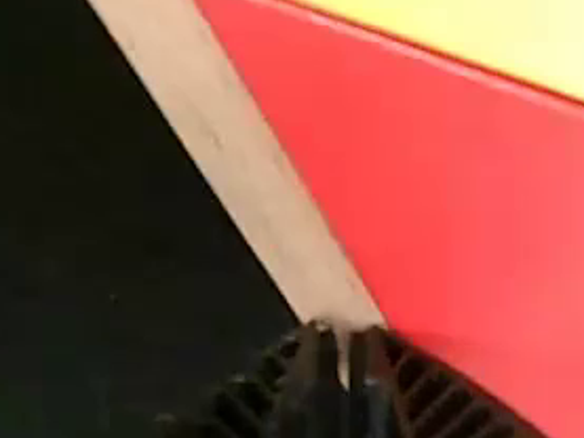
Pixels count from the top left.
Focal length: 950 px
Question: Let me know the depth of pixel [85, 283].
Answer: 5.3 inches

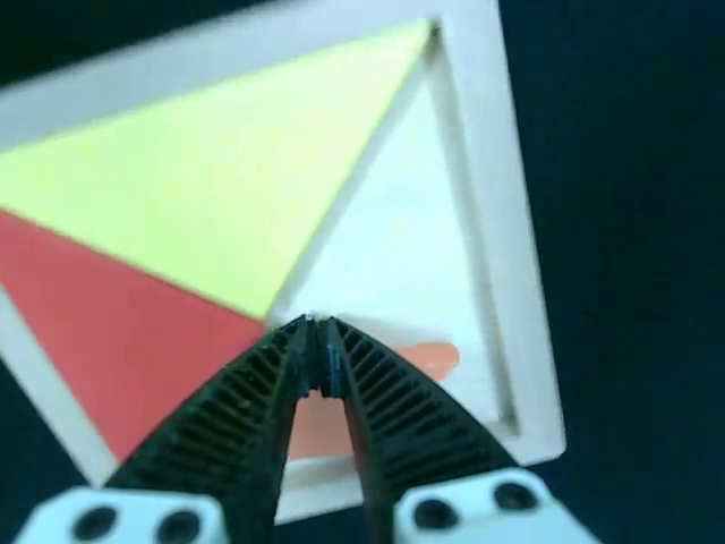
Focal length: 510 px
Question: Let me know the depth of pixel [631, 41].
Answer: 4.5 inches

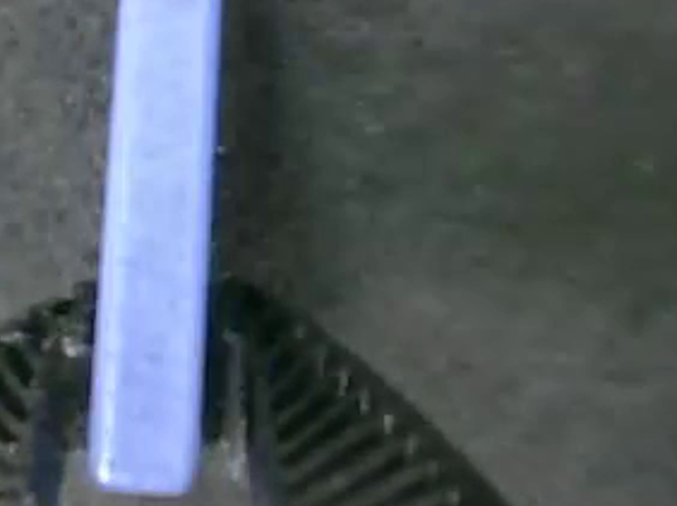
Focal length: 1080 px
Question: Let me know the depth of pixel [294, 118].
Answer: 4.7 inches

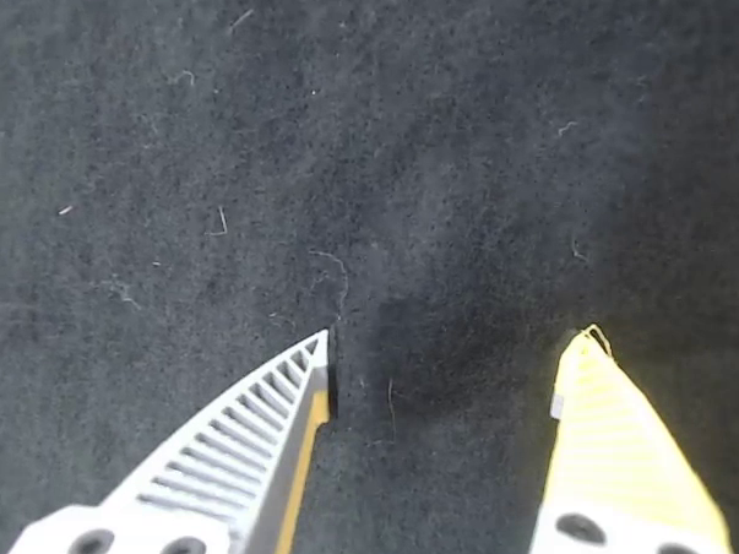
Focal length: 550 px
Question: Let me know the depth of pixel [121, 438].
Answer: 6.3 inches

